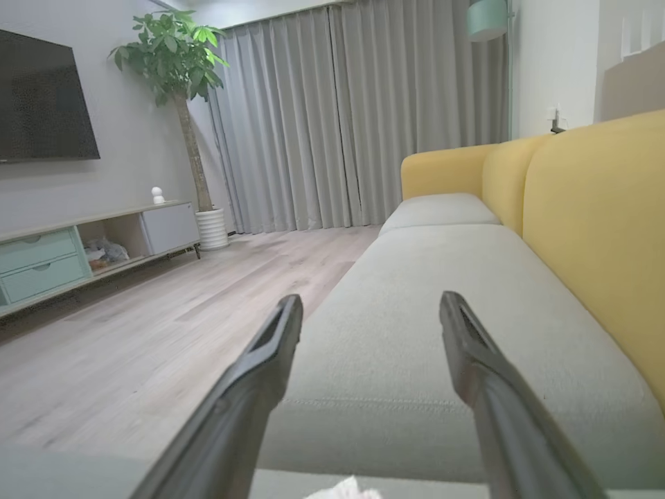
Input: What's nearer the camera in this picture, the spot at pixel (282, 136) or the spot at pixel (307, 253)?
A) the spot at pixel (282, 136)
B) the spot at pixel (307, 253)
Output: B
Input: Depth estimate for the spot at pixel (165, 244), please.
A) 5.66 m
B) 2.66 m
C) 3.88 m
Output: B
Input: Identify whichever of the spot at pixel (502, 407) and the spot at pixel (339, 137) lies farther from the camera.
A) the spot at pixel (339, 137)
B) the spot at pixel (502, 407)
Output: A
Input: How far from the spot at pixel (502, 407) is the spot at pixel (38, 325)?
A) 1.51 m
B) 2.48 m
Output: B
